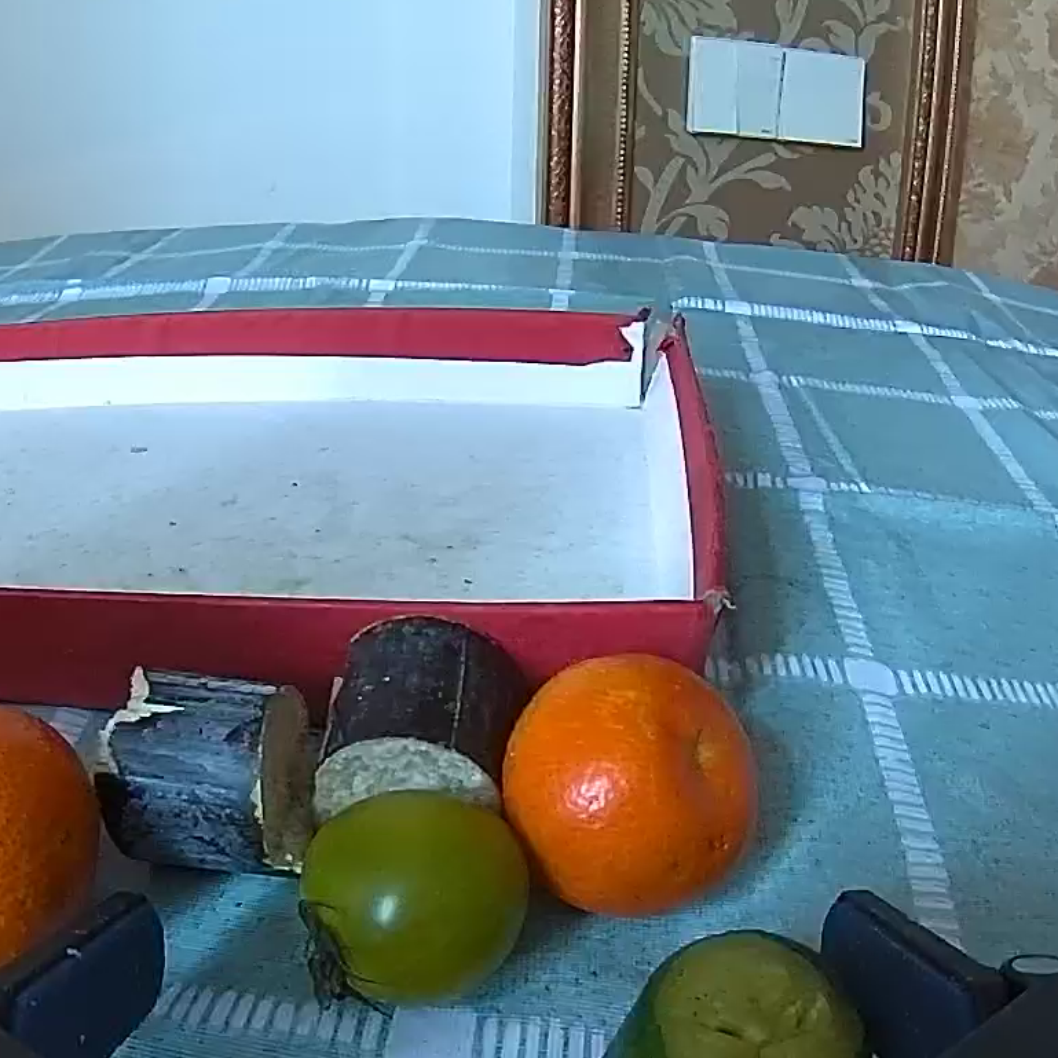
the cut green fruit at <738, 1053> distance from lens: 12 centimetres
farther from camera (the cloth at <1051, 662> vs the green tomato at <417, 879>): the cloth
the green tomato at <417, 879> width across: 3 centimetres
